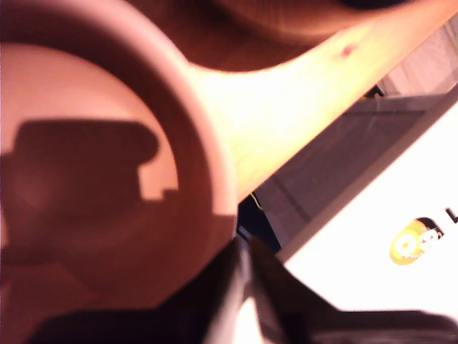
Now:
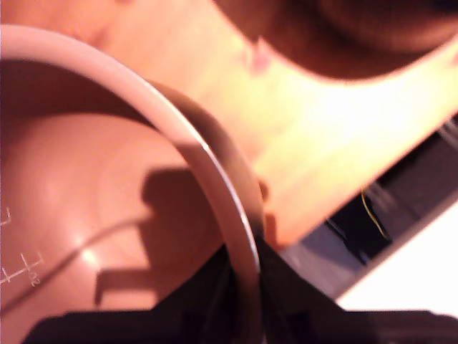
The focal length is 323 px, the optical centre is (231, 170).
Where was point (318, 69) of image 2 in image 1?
[194, 43]
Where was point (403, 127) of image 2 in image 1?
[291, 125]
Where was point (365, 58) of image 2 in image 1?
[252, 35]
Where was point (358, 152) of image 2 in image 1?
[243, 154]
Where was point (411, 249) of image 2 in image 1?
[296, 264]
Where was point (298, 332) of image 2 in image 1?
on the gripper
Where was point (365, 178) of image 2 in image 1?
[249, 185]
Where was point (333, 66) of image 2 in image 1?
[212, 41]
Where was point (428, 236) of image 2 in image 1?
[313, 248]
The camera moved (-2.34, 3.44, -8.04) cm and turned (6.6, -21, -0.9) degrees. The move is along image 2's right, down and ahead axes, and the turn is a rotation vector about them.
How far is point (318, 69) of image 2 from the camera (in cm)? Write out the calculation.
In image 1: (194, 43)
Lens distortion: small
Corrected for the turn = (194, 43) rotated by (-6.6, 21, 0.9) degrees = (315, 82)
Disparity in y = 82 − 69 = 13 px
Pixels from centre = 82 − 170 = -88 px
Depth = (focal length × move down − pixels from centre × move ahead) / disparity = (323 × 3.44 − (-88) × (-8.04)) / 13 = (1111.12 − 707.52) / 13 = 403.6 / 13 = 31.0 cm
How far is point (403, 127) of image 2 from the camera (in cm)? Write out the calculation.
In image 1: (291, 125)
Lens distortion: small
Corrected for the turn = (291, 125) rotated by (-6.6, 21, 0.9) degrees = (428, 161)
Disparity in y = 161 − 127 = 34 px
Pixels from centre = 161 − 170 = -9 px
Depth = (focal length × move down − pixels from centre × move ahead) / disparity = (323 × 3.44 − (-9) × (-8.04)) / 34 = (1111.12 − 72.36) / 34 = 1038.76 / 34 = 30.6 cm
